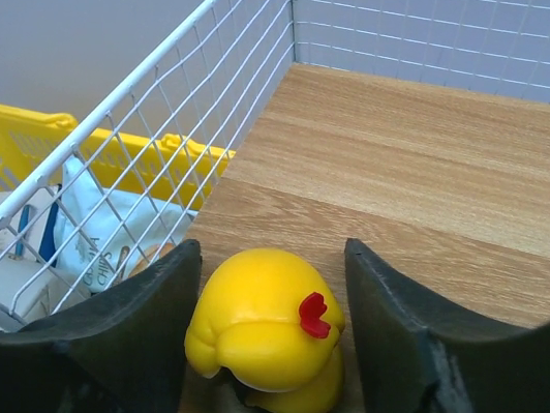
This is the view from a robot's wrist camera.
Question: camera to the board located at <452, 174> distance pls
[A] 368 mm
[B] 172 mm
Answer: B

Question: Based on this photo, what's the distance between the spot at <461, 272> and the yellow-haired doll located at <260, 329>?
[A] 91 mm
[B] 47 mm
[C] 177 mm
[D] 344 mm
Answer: A

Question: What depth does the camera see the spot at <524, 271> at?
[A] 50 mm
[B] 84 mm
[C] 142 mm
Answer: C

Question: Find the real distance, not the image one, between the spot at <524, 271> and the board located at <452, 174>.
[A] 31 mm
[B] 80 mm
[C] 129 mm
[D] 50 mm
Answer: D

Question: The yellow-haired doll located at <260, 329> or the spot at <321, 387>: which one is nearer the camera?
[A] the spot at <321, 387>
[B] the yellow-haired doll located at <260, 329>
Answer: B

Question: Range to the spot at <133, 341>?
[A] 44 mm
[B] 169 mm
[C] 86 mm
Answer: C

